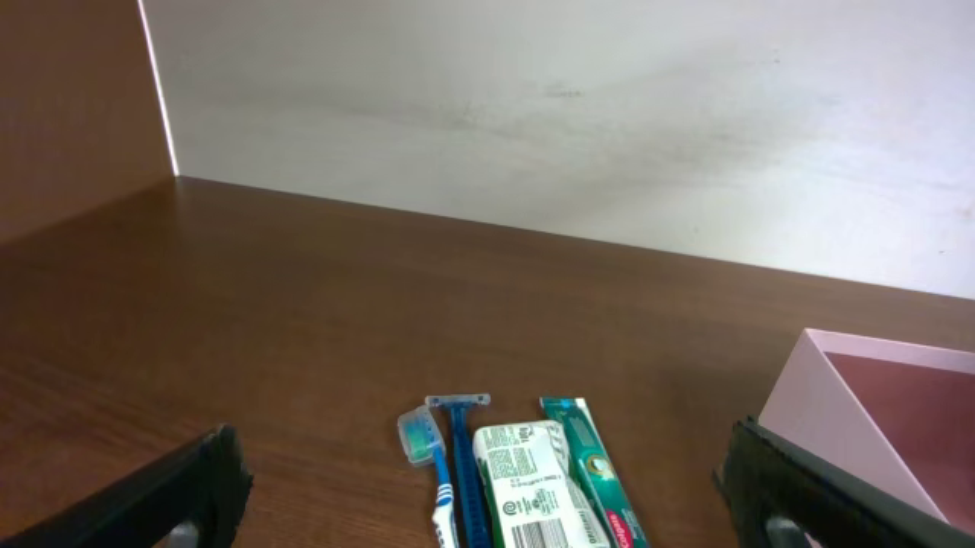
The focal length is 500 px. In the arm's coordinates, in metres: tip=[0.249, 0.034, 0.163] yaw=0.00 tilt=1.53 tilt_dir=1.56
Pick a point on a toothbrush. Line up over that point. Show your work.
Toothbrush: pixel (421, 439)
Spot straight below the gripper: below the picture
Gap right in the picture ≈ -0.024 m
Gap up in the picture ≈ 0.157 m
Picture right, in the arm's axes = (cos(yaw), sin(yaw)) = (cos(0.00), sin(0.00)) = (1.000, 0.000)
Picture up, in the arm's axes = (-sin(yaw), cos(yaw)) = (0.000, 1.000)
Move = gap right * picture right + gap up * picture up = -0.024 * (1.000, 0.000) + 0.157 * (0.000, 1.000) = (-0.024, 0.157) m
Goal = tip + move = (0.249, 0.034) + (-0.024, 0.157) = (0.225, 0.191) m
Length of the move = sqrt((-0.024)^2 + 0.157^2) = 0.159 m
Lined up before the move (within 0.02 m)? 0.159 >= 0.02, so no
